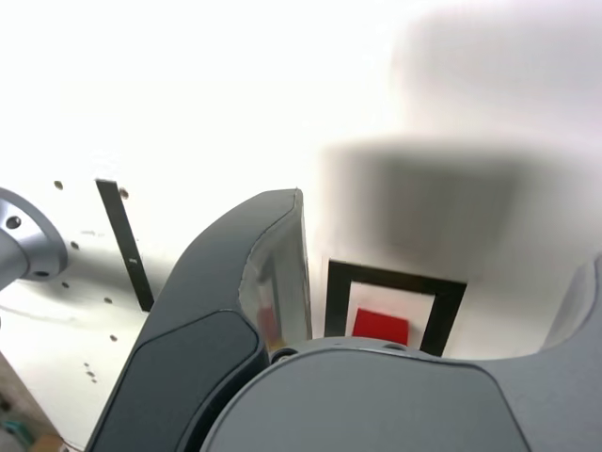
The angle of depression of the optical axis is 53°.
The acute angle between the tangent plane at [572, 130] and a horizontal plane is 0°.
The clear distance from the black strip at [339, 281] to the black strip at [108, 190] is 17.1 centimeters.
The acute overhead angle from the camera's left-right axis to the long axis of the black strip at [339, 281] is 89°.
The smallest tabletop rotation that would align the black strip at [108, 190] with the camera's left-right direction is 89°.
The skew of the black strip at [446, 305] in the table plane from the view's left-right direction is 89°.
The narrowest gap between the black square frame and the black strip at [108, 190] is 17.1 centimeters.
